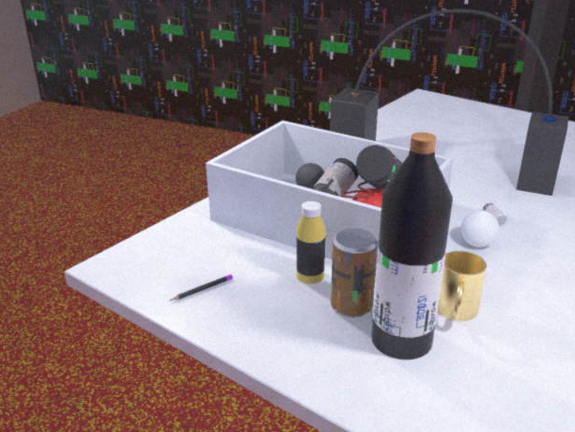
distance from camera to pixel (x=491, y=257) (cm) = 108
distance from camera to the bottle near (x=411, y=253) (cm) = 77
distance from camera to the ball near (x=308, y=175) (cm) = 122
